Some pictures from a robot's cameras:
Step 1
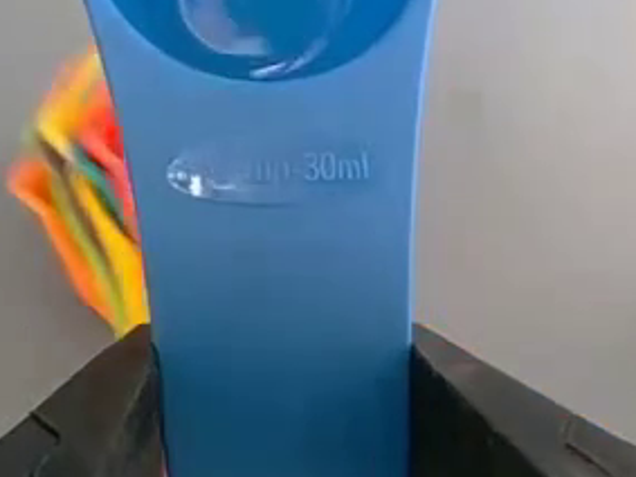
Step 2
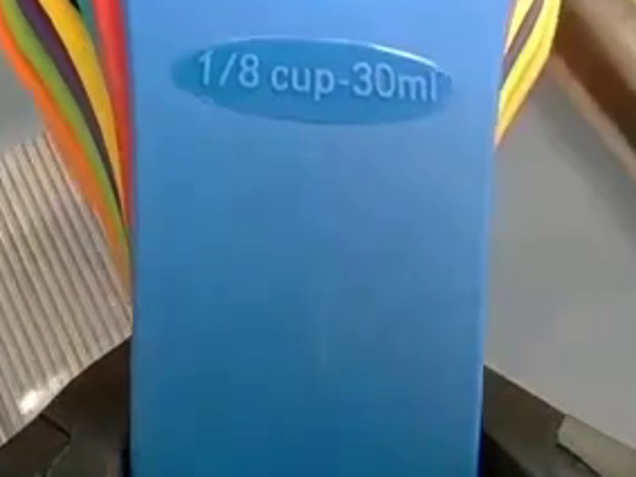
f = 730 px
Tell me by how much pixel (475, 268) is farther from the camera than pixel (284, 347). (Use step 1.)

Pixel (475, 268) is farther by 186 millimeters.

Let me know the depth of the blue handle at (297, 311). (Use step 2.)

It's 72 millimeters away.

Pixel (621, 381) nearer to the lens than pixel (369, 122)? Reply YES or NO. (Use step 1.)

NO.

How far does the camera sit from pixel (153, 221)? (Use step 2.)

It's roughly 70 millimeters from the lens.

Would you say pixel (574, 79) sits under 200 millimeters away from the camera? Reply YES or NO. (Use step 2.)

NO.

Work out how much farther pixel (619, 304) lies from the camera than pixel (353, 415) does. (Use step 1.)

That's about 195 millimeters.

